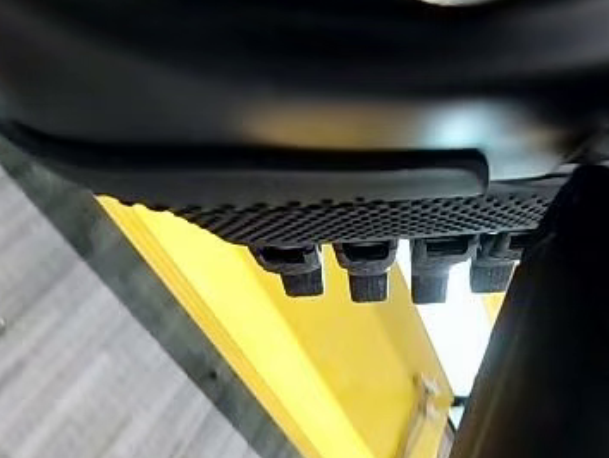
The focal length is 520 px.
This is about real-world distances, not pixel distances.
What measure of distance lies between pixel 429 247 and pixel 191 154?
0.265 feet

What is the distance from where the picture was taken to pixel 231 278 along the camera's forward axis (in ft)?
2.370

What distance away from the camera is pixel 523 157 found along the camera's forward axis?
61 millimetres

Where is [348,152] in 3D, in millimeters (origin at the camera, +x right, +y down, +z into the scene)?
(6, -9, 65)

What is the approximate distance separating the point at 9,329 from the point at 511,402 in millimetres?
759

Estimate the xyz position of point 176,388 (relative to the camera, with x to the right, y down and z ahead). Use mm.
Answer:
(-212, 268, 889)

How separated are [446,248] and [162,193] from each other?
7.9cm

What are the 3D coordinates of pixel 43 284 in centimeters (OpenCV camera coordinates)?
(-34.1, 7.8, 74.5)

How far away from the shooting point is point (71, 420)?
74.7cm

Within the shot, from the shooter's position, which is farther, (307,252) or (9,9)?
(307,252)

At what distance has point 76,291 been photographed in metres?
0.779

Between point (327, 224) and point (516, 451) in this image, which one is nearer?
point (516, 451)

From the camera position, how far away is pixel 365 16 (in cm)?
4.9

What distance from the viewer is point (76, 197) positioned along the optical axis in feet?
2.618

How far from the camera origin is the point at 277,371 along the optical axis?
0.782 metres

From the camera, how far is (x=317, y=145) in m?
0.064

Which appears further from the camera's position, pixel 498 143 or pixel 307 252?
pixel 307 252

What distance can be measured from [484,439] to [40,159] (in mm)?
69

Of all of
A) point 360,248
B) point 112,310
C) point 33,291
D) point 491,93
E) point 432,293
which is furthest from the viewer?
point 112,310

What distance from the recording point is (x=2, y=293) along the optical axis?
70.3 centimetres

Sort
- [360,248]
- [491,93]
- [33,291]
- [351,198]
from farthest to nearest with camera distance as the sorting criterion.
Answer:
[33,291] → [360,248] → [351,198] → [491,93]

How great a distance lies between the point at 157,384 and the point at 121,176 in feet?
2.809

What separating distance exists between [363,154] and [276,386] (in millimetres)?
751
